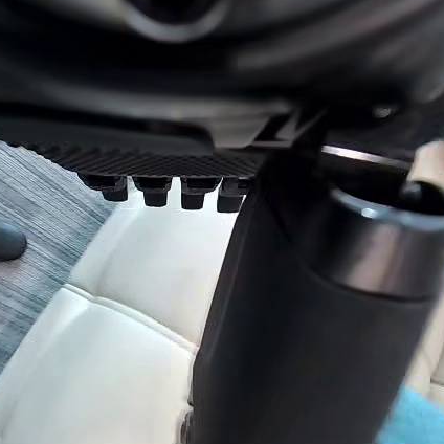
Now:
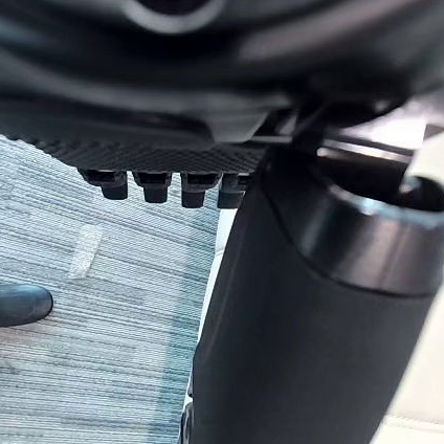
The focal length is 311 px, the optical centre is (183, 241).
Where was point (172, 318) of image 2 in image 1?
[57, 245]
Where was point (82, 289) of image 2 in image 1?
out of view
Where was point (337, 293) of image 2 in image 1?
on the gripper
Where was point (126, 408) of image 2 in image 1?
out of view
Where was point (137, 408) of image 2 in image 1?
out of view
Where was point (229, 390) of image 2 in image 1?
on the gripper
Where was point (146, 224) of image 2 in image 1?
hidden
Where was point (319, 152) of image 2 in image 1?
moved
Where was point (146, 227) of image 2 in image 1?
hidden
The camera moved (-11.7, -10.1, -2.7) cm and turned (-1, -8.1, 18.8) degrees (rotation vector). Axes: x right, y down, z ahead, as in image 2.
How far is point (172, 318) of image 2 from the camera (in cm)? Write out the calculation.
In image 1: (57, 245)
Lens distortion: small
With the camera's turn undone = (57, 245) rotated by (1, 8.1, -18.8) degrees = (112, 271)
Disparity in x = 112 - 172 = -60 px
Pixels from centre = 112 - 183 = -71 px
Depth = (focal length * move right - pixels from centre * move ahead) / disparity = (311 * (-11.7) - (-71) * (-2.7)) / (-60) = (-3638.7 - 191.7) / (-60) = -3830.4 / (-60) = 63.8 cm
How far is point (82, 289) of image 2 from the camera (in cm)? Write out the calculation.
In image 1: out of view, so can't triangulate
Depth: about 58.8 cm
